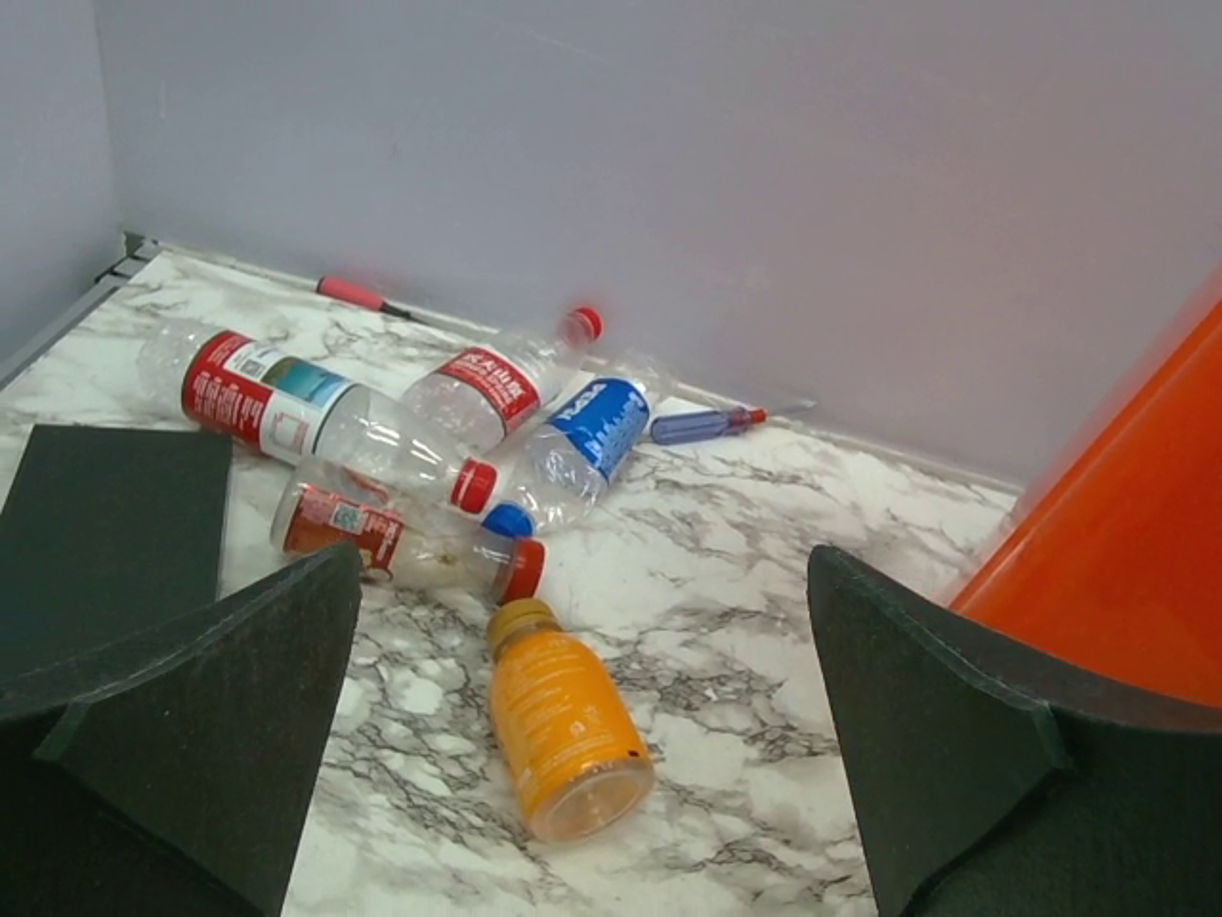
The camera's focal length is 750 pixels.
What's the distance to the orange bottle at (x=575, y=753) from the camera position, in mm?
330 mm

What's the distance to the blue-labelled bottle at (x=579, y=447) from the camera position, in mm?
524 mm

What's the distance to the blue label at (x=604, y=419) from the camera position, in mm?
543 mm

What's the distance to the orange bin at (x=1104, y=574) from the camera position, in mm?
317 mm

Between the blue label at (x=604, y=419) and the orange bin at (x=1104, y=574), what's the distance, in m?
0.324 m

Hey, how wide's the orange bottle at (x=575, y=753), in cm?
6.1 cm

